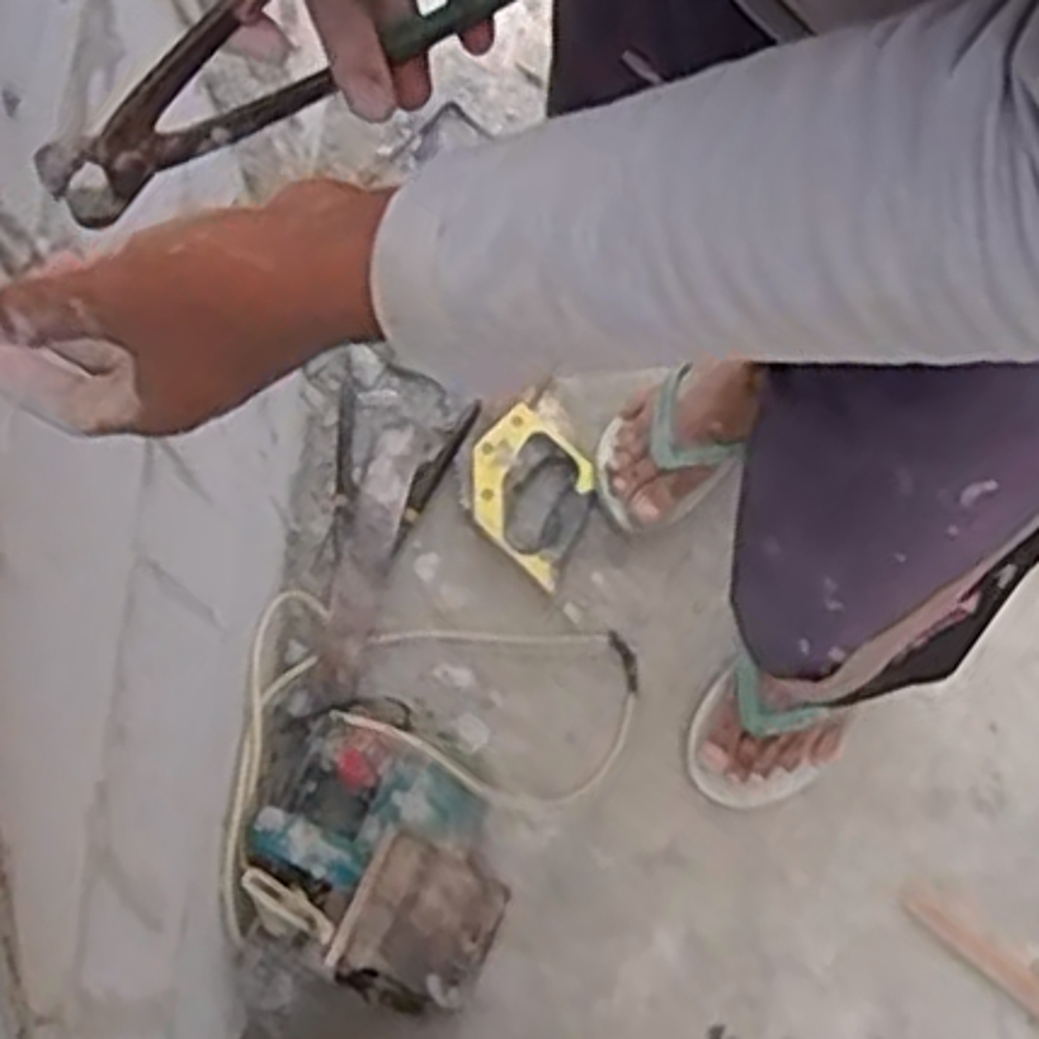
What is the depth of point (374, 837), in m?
1.05
